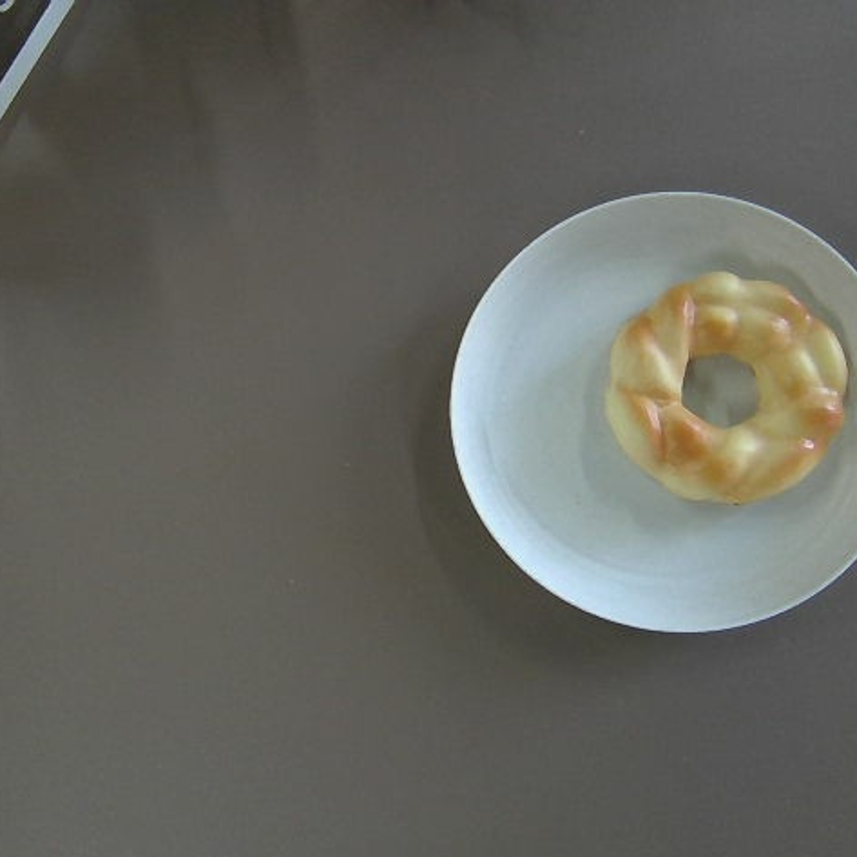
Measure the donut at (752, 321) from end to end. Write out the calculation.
Physical span ≈ 10.0 cm
Edges: (646, 310), (808, 472)
Span in pixels = √((808 - 646)² + (472 - 310)²) = 229 px
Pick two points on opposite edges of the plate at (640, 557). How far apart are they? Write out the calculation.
Physical span ≈ 20.3 cm
Edges: (675, 192), (675, 631)
Span in pixels = 631 - 192 = 439 px
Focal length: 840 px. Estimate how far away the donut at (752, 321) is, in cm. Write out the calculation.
Distance = focal length × physical span / span in pixels = 840 × 10.0 / 229 = 36.7 cm
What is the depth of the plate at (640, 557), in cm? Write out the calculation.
Distance = focal length × physical span / span in pixels = 840 × 20.3 / 439 = 38.8 cm
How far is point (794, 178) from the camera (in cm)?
42.3
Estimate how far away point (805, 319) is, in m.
0.376
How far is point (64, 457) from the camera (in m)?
0.438
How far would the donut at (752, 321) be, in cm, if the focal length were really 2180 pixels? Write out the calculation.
Distance = focal length × physical span / span in pixels = 2180 × 10.0 / 229 = 95.2 cm
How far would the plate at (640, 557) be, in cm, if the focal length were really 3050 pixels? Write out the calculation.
Distance = focal length × physical span / span in pixels = 3050 × 20.3 / 439 = 141.0 cm
